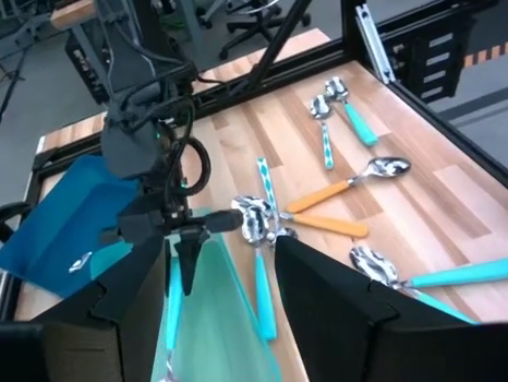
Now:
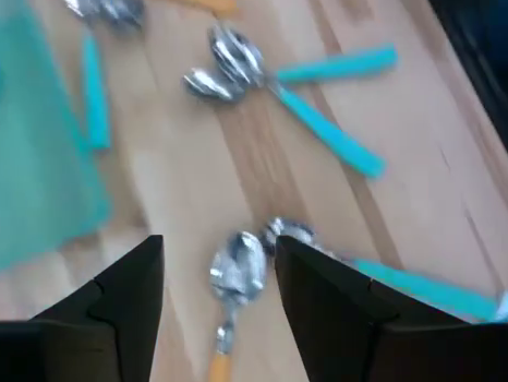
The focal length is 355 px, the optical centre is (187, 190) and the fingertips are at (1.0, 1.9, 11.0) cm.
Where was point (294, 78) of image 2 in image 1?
[427, 282]
